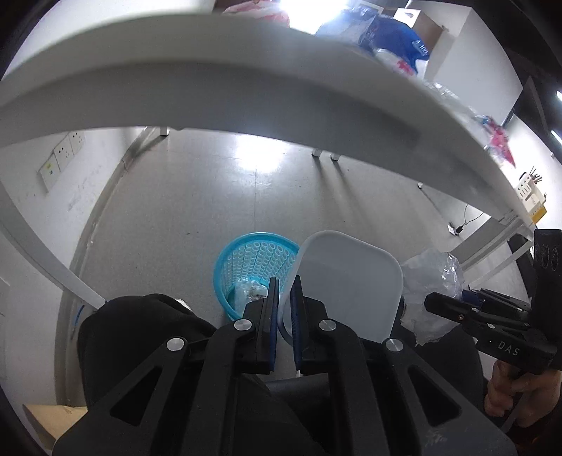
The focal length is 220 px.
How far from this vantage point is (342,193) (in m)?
1.267

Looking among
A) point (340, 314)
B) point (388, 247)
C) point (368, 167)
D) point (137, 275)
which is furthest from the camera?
point (368, 167)

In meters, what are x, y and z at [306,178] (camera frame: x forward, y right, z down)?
(1.248, 0.138, -0.327)

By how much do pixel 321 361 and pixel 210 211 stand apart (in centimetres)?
91.2

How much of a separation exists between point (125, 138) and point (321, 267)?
117.7 centimetres

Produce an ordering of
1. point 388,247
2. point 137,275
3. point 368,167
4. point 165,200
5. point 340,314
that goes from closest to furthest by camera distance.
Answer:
point 340,314
point 137,275
point 165,200
point 388,247
point 368,167

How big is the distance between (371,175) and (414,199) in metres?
0.476

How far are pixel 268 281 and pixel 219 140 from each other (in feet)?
3.161

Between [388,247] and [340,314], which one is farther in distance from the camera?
[388,247]

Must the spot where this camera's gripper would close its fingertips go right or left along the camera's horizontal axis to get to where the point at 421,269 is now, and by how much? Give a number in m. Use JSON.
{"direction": "right", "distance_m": 0.127}

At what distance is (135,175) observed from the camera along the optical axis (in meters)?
0.884

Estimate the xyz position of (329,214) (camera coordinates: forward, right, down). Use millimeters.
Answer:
(1119, 243, -99)

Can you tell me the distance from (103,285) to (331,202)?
3.833 feet

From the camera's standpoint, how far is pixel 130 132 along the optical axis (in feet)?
2.765

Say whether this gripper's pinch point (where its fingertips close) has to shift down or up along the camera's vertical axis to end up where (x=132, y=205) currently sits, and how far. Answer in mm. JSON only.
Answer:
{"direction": "up", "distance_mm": 161}

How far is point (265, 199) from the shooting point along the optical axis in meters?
1.040

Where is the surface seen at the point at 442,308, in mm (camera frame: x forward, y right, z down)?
(140, 135, 64)

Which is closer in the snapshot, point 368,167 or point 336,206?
point 336,206

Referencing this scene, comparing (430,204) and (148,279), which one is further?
(430,204)

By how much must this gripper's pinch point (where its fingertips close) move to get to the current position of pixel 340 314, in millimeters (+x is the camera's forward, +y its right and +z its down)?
(-6, 36, 15)

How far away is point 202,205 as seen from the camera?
910mm

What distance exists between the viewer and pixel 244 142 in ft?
4.246

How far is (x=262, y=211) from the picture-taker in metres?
0.991

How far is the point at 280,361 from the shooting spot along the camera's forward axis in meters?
0.633

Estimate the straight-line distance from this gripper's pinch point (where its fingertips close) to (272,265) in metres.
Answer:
0.576

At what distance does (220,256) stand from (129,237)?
1.606 feet

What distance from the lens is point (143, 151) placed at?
3.258 ft
